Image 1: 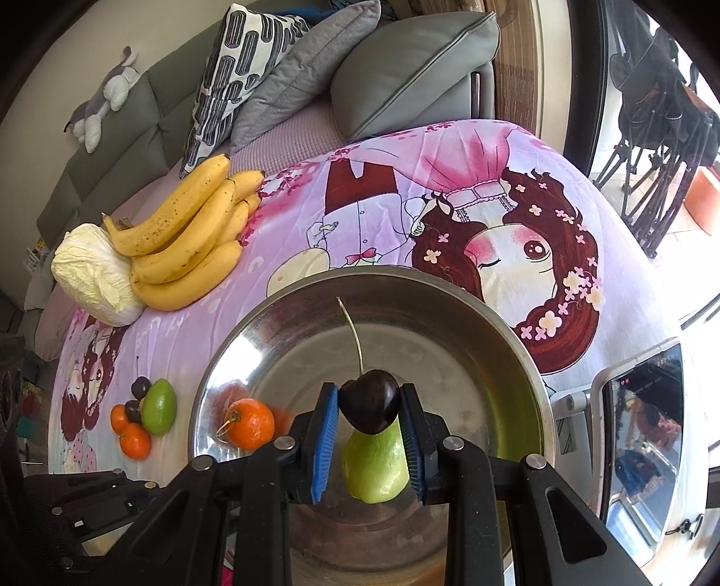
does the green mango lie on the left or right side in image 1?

left

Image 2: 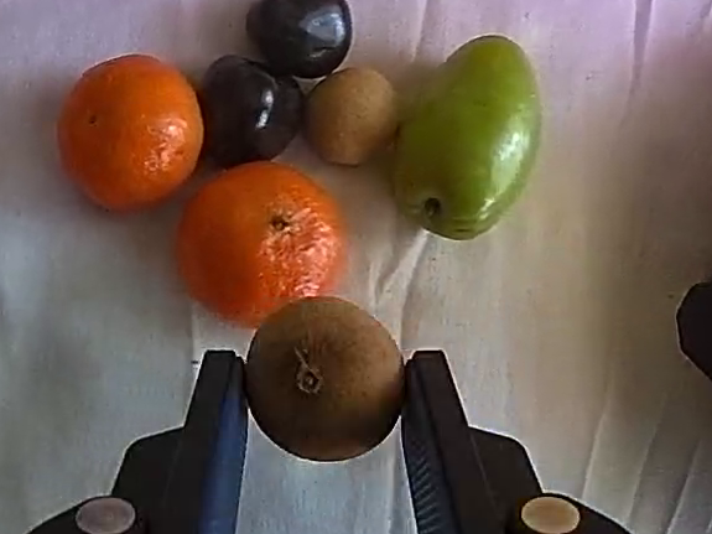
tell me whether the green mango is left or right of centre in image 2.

right

